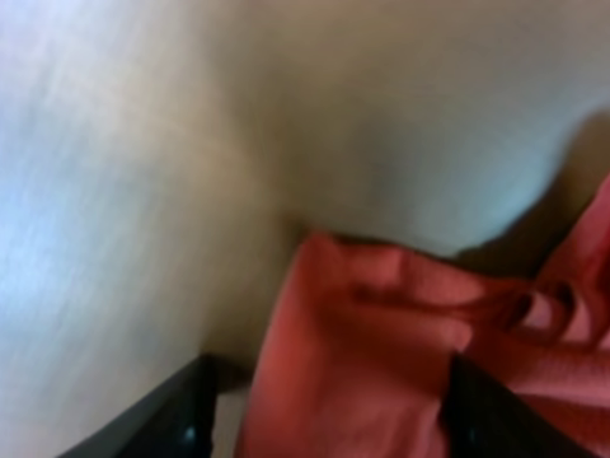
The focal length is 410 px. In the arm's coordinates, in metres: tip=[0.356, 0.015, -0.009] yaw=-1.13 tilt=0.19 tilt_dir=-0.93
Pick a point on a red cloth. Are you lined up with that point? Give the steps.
Red cloth: at (605, 337)
Where the gripper would land: (329, 376)
Error right in the image ≈ 0.066 m
Error up in the image ≈ 0.006 m
Image right, in the arm's axes = (cos(yaw), sin(yaw)) = (cos(-1.13), sin(-1.13)) = (0.427, -0.904)
Image up, in the arm's axes = (-sin(yaw), cos(yaw)) = (0.904, 0.427)
Move = error right × image right + error up × image up = 0.066 × (0.427, -0.904) + 0.006 × (0.904, 0.427) = (0.034, -0.057) m
Target = tip + move = (0.356, 0.015) + (0.034, -0.057) = (0.390, -0.042) m
Distance to move = √(0.034² + (-0.057)²) = 0.066 m
Lined up (within 0.02 m)? 0.066 ≥ 0.02, so no
